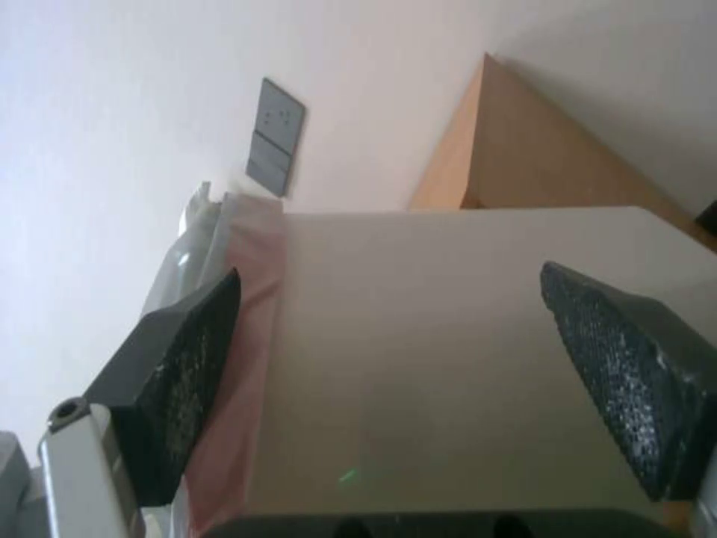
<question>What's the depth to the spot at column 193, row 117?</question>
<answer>Roughly 74.8 cm.</answer>
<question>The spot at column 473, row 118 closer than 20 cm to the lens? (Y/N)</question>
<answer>N</answer>
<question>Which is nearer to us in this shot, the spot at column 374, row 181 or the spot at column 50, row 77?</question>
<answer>the spot at column 374, row 181</answer>
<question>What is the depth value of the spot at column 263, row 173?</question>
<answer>Somewhere near 75.4 cm.</answer>
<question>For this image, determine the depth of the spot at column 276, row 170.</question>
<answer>It's 74.3 cm away.</answer>
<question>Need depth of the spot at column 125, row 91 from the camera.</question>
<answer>Somewhere near 76.9 cm.</answer>
